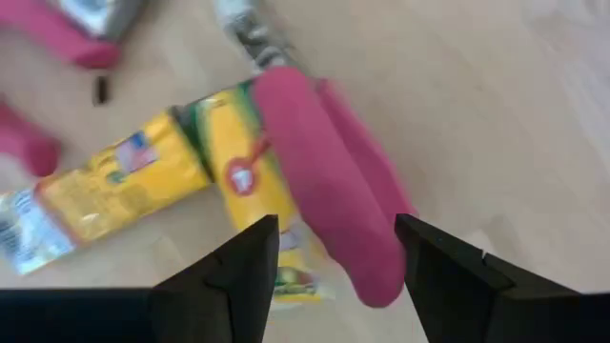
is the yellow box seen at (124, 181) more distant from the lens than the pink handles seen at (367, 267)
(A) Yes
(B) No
A
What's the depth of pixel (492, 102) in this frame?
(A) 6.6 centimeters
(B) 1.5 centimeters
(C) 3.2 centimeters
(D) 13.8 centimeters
D
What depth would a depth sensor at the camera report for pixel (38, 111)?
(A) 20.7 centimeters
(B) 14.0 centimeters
B
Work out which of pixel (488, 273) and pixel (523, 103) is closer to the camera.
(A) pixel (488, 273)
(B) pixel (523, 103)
A
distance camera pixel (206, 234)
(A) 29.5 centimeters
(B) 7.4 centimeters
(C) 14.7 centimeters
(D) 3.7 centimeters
C
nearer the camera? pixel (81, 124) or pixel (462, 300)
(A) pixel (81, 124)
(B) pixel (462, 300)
B
